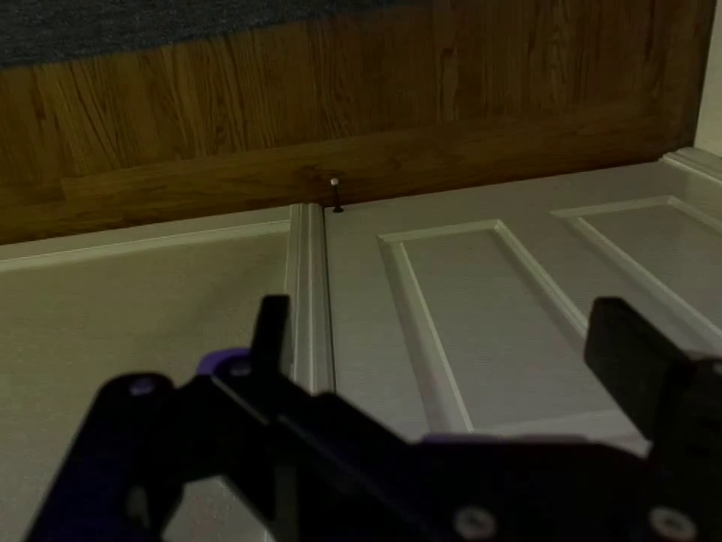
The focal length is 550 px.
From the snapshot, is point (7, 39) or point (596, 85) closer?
point (7, 39)

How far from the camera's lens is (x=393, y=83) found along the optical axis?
48.23 inches

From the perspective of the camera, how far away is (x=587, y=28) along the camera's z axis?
1219 millimetres

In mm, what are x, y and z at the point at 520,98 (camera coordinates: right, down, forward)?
(362, -391, 1270)

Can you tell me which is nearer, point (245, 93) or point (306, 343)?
point (306, 343)

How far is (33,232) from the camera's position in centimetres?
129.6

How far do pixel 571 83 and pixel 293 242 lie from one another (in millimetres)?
730

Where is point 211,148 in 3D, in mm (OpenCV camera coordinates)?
(-342, -279, 1247)

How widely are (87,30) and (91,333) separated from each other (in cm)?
64.0

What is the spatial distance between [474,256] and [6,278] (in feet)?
3.180

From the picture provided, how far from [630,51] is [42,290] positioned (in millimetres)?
1349

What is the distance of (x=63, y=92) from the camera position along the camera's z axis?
3.810 feet

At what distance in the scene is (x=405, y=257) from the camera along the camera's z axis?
3.382ft

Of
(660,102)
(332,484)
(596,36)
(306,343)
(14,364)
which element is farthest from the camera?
(660,102)

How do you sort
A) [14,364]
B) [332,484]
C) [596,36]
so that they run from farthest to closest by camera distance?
[596,36], [14,364], [332,484]

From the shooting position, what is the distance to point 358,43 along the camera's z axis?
1180 millimetres

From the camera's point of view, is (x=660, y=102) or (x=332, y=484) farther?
(x=660, y=102)

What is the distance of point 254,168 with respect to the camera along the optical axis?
1.278 metres

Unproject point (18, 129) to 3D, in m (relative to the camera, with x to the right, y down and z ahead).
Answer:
(-0.755, -0.311, 1.187)

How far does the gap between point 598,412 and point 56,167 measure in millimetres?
1199

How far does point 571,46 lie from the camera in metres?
1.233

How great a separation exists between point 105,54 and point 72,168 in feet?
0.887

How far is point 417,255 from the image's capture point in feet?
3.384
